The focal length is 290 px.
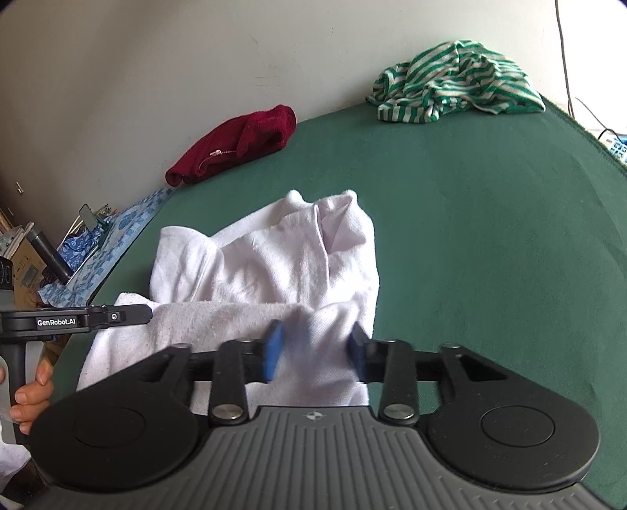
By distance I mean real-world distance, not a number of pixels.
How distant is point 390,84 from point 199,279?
1.448ft

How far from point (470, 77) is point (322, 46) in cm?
30.3

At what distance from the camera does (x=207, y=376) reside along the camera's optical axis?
7.9 centimetres

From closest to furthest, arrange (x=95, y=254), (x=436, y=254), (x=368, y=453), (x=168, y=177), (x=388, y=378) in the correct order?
(x=368, y=453), (x=388, y=378), (x=436, y=254), (x=168, y=177), (x=95, y=254)

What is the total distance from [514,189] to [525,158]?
0.062 m

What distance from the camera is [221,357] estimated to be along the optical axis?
80mm

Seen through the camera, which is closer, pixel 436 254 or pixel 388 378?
pixel 388 378

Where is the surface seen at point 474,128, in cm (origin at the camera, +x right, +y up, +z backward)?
(20.3, 16.5, -31.1)

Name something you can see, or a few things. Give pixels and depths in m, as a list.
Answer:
- blue patterned cloth (117, 235): 0.656 m

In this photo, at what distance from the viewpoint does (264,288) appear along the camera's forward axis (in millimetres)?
218

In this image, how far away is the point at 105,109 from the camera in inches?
25.21

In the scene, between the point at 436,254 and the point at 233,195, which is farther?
the point at 233,195

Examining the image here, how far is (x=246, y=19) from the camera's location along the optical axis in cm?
45.4

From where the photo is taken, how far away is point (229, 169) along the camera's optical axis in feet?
1.794

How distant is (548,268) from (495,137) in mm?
206

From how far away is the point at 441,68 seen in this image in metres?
0.380

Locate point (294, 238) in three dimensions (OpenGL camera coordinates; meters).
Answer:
(-0.017, 0.014, -0.223)

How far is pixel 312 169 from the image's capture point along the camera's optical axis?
0.391 meters
